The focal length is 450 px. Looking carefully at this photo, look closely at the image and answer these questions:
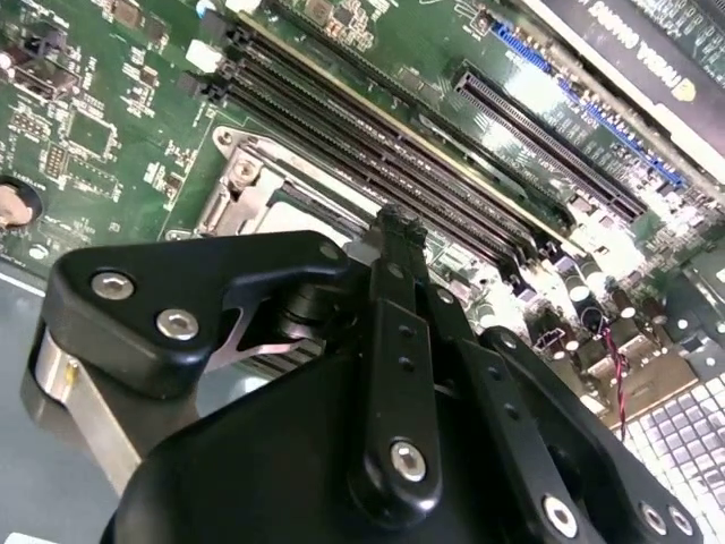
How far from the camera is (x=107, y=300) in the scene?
0.227ft

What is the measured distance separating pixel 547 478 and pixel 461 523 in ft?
0.052

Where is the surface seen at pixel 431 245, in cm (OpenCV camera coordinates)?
(3.0, -1.0, 19.4)

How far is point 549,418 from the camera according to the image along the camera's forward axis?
0.098 metres

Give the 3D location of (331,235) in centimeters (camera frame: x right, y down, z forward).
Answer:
(-1.2, -1.4, 18.4)

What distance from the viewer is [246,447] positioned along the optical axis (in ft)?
0.200

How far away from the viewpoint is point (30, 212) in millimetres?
188

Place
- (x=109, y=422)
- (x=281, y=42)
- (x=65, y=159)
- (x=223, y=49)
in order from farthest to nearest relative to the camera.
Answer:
(x=65, y=159), (x=223, y=49), (x=281, y=42), (x=109, y=422)

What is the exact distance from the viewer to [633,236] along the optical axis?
186 millimetres

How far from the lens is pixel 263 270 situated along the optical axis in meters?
0.094

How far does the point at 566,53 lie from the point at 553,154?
3.07 inches

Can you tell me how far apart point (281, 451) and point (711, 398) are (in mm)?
192

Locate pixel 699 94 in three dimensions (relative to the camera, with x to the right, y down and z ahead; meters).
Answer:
(0.067, -0.034, 0.087)

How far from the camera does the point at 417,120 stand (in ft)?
0.463

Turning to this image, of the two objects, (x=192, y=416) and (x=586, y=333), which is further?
(x=586, y=333)

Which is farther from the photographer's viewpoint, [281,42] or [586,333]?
[586,333]

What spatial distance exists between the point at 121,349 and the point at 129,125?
134 mm

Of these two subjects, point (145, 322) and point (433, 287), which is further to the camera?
point (433, 287)

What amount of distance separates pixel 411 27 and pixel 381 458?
0.441 ft

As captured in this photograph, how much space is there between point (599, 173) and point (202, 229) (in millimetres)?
157

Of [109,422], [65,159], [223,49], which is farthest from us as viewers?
[65,159]

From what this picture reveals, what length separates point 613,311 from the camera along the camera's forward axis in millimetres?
208

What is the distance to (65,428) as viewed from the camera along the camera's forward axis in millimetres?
80
